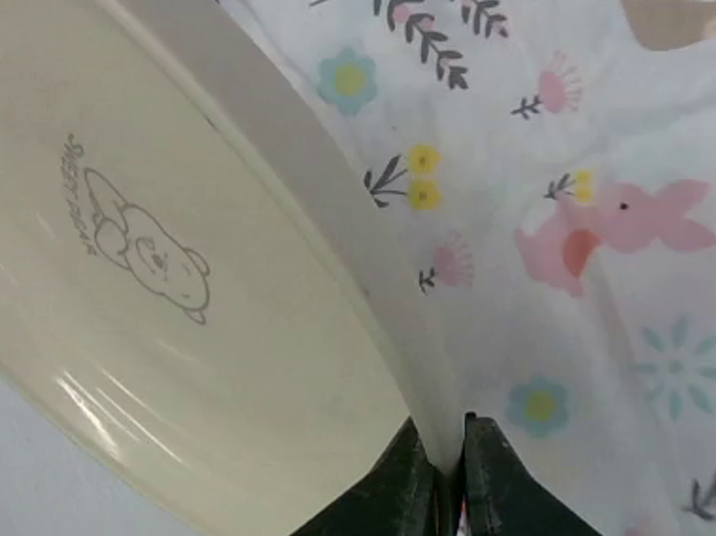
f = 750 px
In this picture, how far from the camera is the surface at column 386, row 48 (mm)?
Approx. 313 mm
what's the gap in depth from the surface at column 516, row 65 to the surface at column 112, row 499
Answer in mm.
Approx. 89 mm
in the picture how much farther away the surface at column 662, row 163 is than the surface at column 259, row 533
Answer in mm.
Approx. 70 mm
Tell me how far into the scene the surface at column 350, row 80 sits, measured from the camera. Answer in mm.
Approx. 320 mm
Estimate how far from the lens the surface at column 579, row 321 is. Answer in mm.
Approx. 289 mm
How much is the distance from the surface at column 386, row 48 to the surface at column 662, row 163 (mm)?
Approx. 121 mm
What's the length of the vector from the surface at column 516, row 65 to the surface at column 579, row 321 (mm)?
Approx. 104 mm
